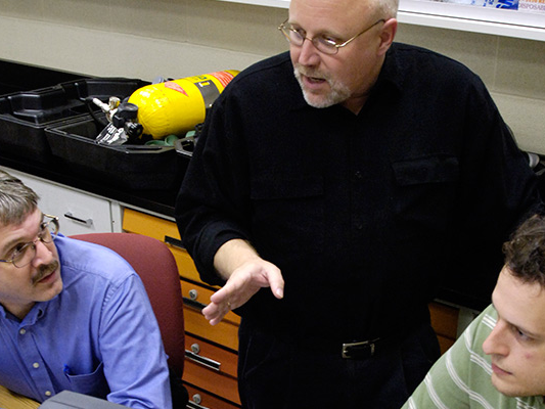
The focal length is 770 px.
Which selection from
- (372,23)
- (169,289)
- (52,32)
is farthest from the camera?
(52,32)

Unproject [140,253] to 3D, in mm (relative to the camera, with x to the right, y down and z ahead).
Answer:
(-312, 115, 1827)

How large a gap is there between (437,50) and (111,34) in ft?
4.52

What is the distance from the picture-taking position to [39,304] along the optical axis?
1604mm

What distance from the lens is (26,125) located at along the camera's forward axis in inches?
97.5

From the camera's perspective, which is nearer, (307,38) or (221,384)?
(307,38)

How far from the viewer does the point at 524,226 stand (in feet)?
3.93

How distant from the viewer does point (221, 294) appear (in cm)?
128

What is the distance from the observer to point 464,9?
1.93 metres

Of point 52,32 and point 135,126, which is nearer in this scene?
point 135,126

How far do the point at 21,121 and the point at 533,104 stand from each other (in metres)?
1.58

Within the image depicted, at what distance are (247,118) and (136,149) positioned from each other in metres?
0.80

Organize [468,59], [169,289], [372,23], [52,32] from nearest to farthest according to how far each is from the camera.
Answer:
[372,23], [169,289], [468,59], [52,32]

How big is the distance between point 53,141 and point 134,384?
3.73 feet

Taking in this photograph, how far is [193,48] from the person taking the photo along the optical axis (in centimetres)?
280

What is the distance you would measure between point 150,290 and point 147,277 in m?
0.03

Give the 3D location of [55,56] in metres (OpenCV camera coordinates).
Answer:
(-0.92, -0.62, 3.27)

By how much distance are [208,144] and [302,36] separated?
0.31 meters

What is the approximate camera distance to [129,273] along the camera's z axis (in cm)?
166

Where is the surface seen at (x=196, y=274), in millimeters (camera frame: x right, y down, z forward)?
(-228, 212, 2330)

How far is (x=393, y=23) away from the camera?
1.43 m

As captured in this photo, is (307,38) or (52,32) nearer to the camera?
(307,38)

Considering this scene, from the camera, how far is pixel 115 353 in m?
1.59
